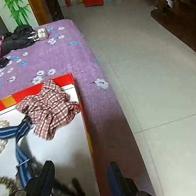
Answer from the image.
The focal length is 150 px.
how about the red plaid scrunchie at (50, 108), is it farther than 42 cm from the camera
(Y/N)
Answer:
N
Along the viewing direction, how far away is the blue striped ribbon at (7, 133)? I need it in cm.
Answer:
Roughly 19.1 cm.
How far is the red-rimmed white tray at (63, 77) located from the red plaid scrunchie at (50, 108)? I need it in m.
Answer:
Close to 0.062 m.
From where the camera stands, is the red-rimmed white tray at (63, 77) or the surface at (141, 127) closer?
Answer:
The red-rimmed white tray at (63, 77), I think.
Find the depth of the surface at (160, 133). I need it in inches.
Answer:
Approximately 38.1 in.
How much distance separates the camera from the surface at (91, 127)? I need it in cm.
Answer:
About 20.9 cm.
